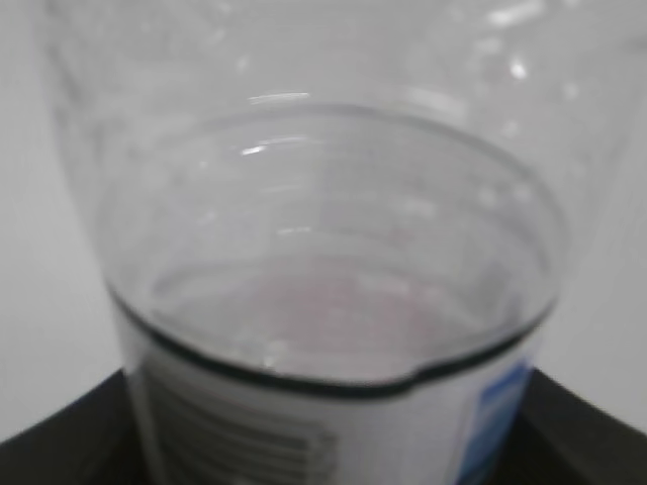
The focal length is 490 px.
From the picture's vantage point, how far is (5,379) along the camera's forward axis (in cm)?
38.3

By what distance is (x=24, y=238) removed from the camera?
45.9cm

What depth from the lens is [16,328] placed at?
416mm

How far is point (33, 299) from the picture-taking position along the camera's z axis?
442 millimetres

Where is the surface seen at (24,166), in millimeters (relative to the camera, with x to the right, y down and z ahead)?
(-280, -54, 465)

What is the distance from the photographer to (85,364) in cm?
44.2

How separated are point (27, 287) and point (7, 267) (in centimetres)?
2.7

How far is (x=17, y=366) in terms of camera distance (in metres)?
0.397

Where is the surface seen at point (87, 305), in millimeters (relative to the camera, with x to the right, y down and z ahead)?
(-214, 73, 450)

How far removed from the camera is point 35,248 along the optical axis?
1.497 feet

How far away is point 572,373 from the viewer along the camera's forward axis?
299mm

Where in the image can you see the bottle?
(324,254)
